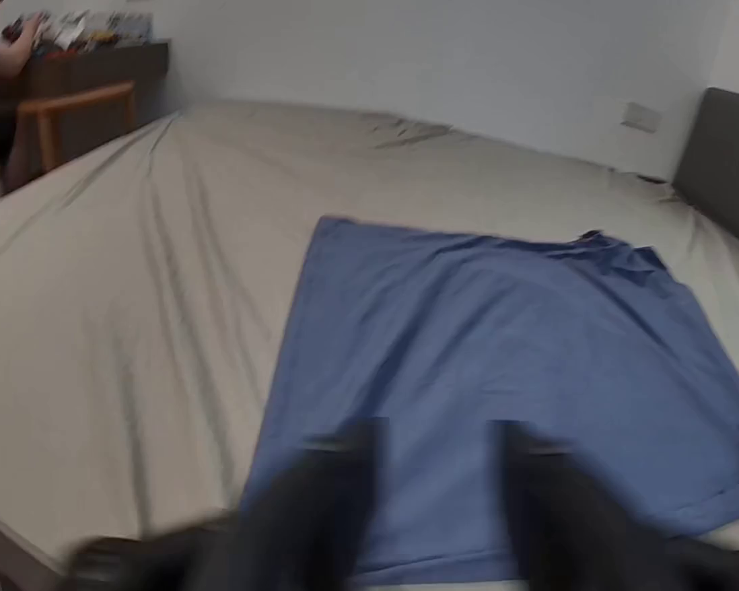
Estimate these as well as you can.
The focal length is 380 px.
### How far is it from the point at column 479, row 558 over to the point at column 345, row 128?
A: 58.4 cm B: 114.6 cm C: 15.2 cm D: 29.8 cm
B

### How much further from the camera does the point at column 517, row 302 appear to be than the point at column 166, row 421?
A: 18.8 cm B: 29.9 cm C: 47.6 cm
A

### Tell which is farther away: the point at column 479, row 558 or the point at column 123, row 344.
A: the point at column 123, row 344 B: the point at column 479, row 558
A

